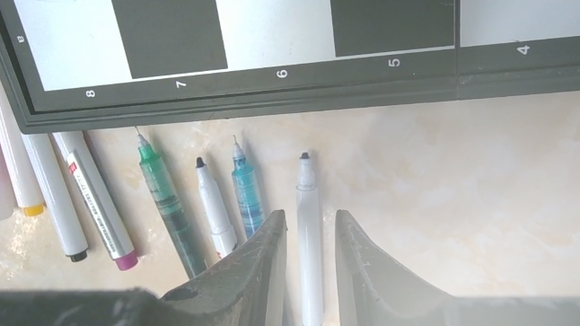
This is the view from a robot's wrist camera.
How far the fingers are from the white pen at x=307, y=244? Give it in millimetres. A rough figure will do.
about 18 mm

